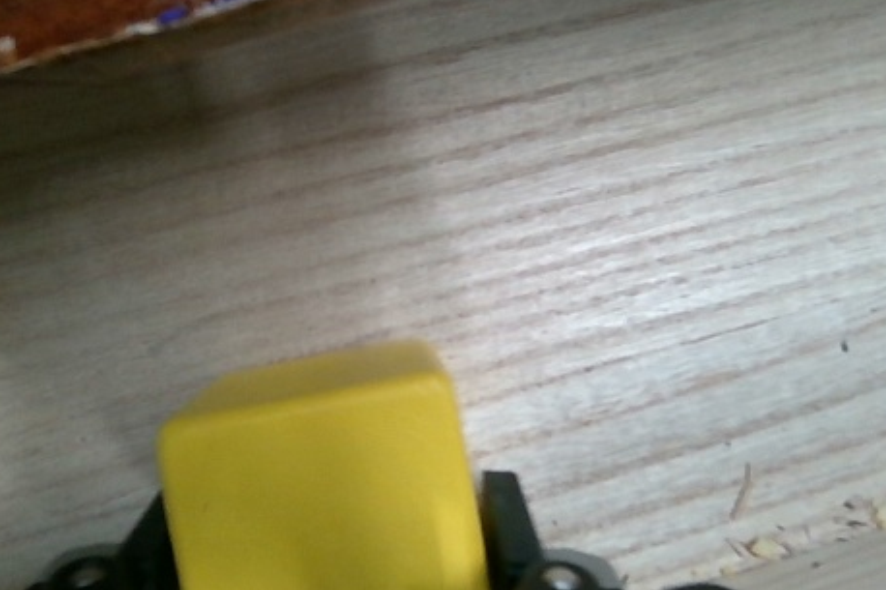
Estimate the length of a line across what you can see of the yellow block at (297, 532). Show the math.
Physical size: about 4.8 cm
Opposite edges: (177, 556), (475, 498)
Apparent size = sqrt((475 - 177)^2 + (556 - 498)^2) = 304 px
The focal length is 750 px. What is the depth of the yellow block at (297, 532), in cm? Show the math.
Depth = focal length * physical size / apparent size = 750 * 4.8 / 304 = 11.8 cm
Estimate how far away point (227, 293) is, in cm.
16.8
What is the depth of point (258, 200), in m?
0.169
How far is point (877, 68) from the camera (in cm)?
17.5
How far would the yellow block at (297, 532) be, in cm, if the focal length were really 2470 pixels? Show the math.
Depth = focal length * physical size / apparent size = 2470 * 4.8 / 304 = 39.0 cm
